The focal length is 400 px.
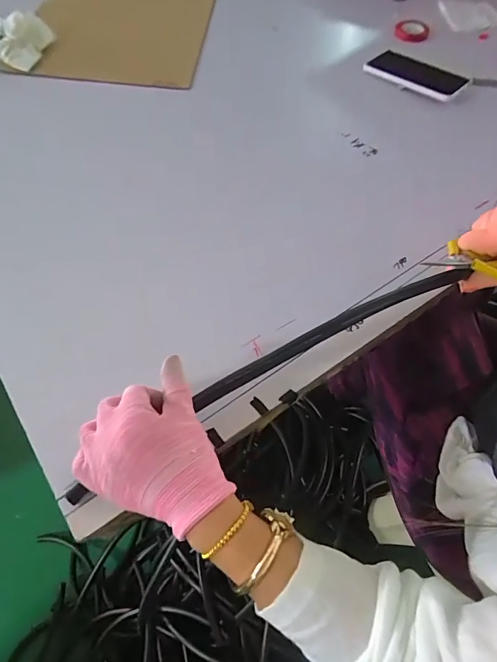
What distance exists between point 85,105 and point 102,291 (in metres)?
0.30

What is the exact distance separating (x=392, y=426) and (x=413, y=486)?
73 mm

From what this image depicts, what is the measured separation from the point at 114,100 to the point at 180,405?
0.56m

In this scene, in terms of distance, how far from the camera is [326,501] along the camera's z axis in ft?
2.32

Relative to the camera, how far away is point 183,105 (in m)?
0.67

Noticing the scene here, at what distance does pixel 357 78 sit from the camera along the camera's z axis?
2.451ft

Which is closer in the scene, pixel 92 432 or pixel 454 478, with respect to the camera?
pixel 92 432

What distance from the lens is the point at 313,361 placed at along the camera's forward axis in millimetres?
391

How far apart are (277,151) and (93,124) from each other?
0.35 metres

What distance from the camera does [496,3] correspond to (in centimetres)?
81.9

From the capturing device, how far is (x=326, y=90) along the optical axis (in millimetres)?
755

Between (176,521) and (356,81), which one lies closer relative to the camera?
(176,521)

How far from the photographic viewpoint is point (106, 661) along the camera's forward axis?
74.1 centimetres

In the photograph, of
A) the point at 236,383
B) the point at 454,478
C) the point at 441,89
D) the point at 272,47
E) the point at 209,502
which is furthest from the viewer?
the point at 272,47

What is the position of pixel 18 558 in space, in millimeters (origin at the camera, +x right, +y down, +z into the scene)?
(-506, 503, 872)

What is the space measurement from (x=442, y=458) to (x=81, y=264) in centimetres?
54.2

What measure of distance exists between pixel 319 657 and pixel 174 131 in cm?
75.4

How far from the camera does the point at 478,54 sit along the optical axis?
730 millimetres

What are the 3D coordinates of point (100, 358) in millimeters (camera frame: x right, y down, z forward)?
(-237, 46, 638)

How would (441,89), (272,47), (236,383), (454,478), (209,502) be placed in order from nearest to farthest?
(209,502)
(236,383)
(454,478)
(441,89)
(272,47)

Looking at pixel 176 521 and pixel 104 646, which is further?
pixel 104 646

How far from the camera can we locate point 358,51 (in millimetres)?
750

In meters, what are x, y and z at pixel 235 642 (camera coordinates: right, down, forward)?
(-0.021, 0.514, 0.644)
